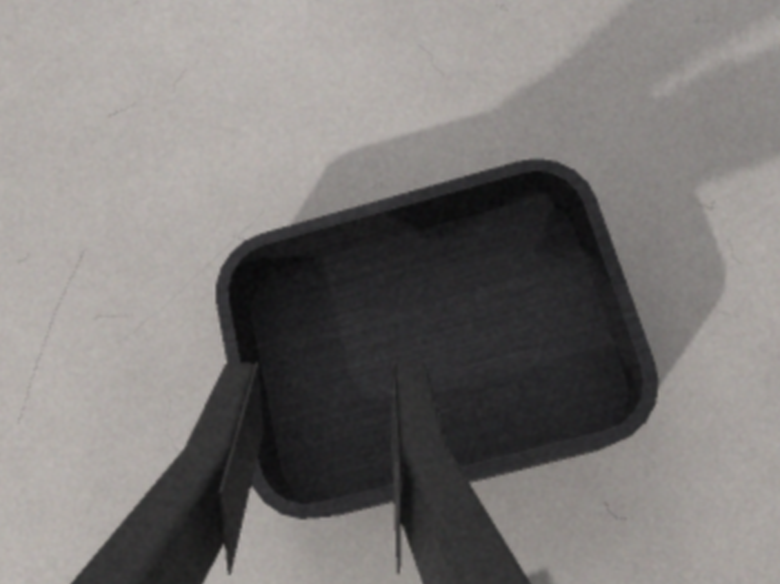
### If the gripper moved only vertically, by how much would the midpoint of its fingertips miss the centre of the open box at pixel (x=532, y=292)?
around 2.7 cm

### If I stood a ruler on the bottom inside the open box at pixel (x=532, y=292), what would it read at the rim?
around 2.0 cm

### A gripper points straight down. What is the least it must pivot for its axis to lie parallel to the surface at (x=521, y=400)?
around 90°

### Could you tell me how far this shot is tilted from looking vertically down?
around 17°

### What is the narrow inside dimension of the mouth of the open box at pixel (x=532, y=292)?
around 6.6 cm

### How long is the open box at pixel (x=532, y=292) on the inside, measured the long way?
around 9.2 cm

